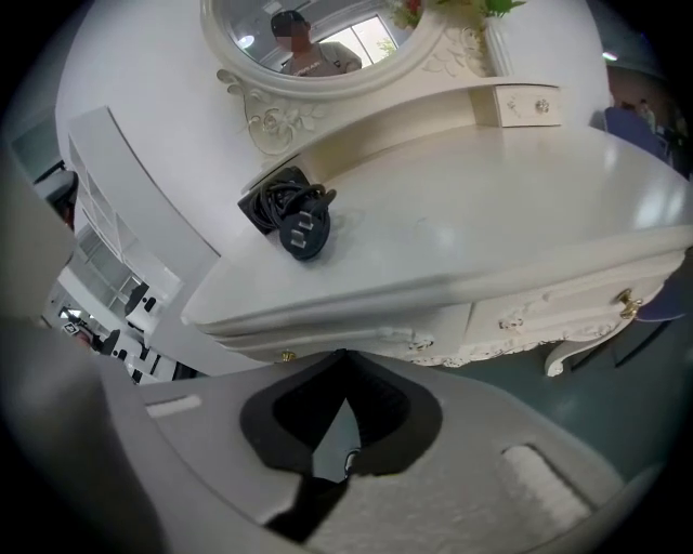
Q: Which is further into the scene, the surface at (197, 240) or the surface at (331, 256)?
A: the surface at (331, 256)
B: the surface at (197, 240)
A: B: the surface at (197, 240)
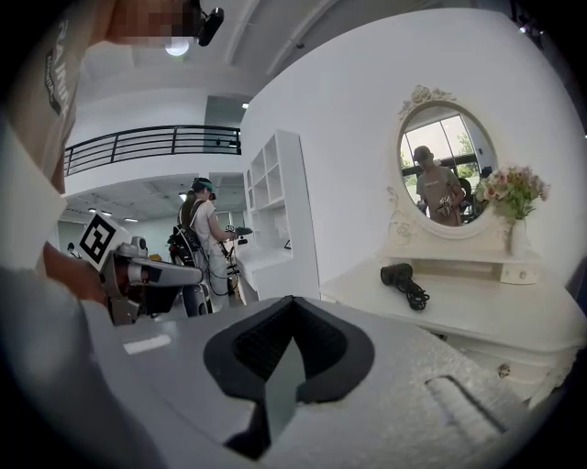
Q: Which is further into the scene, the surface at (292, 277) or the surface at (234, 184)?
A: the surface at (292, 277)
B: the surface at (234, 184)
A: B: the surface at (234, 184)
